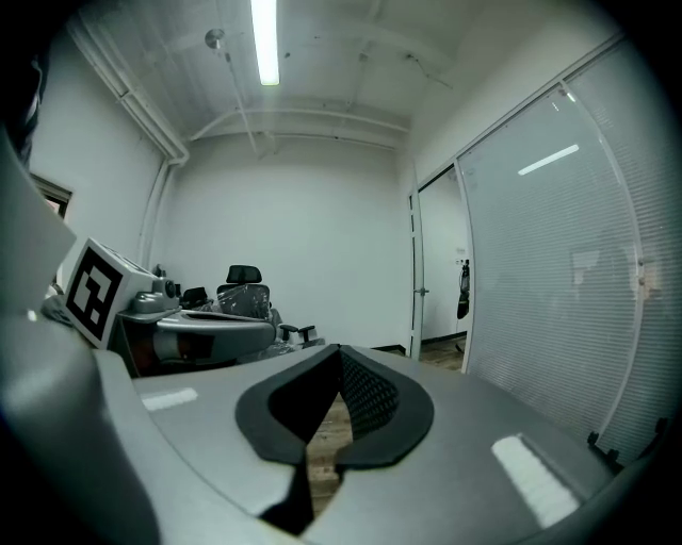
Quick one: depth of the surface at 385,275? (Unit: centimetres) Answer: Roughly 222 cm.
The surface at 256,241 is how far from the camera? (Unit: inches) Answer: Depth: 76 in.
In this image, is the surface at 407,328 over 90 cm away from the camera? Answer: yes
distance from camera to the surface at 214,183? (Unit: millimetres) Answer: About 1827 mm from the camera.
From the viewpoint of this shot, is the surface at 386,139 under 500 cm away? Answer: yes
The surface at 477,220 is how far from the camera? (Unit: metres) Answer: I'd estimate 1.11 m.
